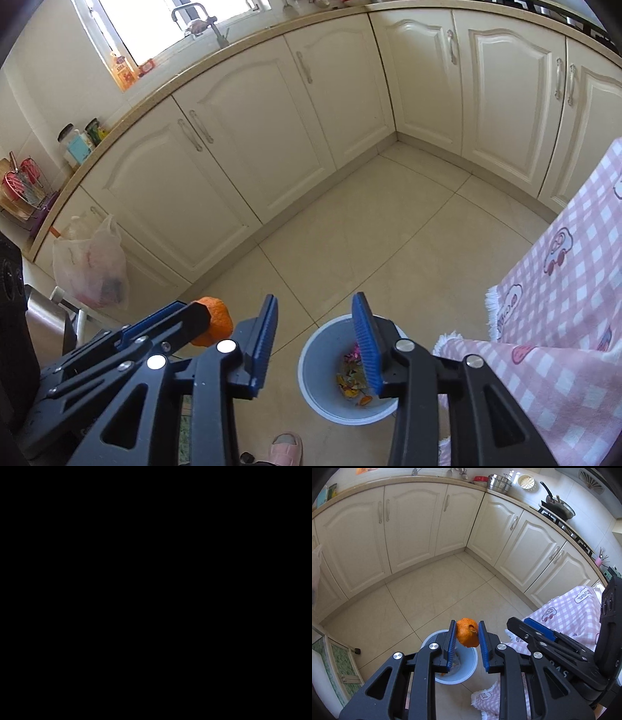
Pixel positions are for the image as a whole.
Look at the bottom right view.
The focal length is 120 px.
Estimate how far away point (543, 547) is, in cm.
74.5
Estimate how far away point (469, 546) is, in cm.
126.8
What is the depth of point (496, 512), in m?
0.857
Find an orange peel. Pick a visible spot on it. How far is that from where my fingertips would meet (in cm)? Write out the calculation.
Where the fingertips would meet: pixel (466, 625), depth ≈ 13.1 cm
Orange peel: pixel (467, 633), depth ≈ 11.9 cm
Ahead = object depth − fingertip depth = 11.9 − 13.1 = -1.2 cm
Right of the fingertips ≈ 0.1 cm
Down from the fingertips ≈ 0.5 cm
Distance = √(ahead² + right² + down²) = √((-1.2)² + 0.1² + 0.5²) = 1.3 cm
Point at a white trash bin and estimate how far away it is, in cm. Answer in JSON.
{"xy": [472, 663], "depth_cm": 46.9}
